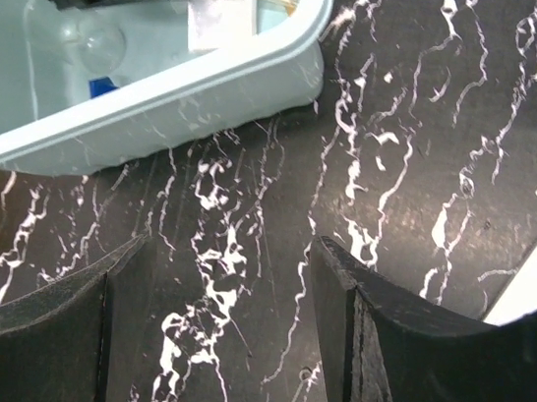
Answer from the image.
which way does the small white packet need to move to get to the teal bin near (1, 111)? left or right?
Left
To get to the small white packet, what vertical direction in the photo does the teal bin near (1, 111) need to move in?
Up
